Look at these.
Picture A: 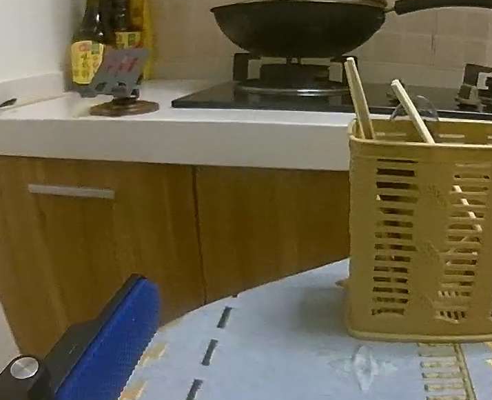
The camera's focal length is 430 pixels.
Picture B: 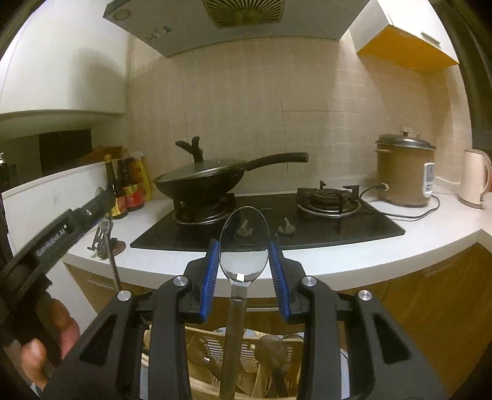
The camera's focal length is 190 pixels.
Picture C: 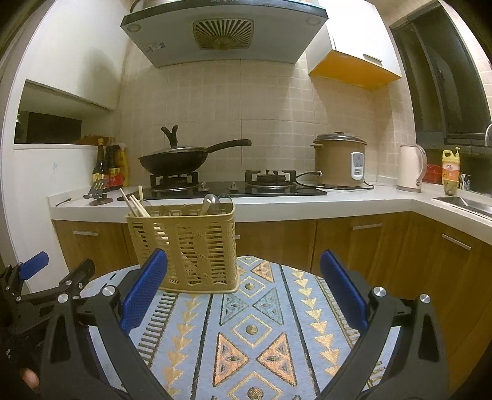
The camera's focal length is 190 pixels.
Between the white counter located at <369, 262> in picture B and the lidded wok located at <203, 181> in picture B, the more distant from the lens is the lidded wok.
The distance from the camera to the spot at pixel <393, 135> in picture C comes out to 89 centimetres.
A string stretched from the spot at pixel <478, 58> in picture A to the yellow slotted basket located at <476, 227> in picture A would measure 86 centimetres.
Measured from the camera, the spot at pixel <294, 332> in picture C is 20 centimetres away.
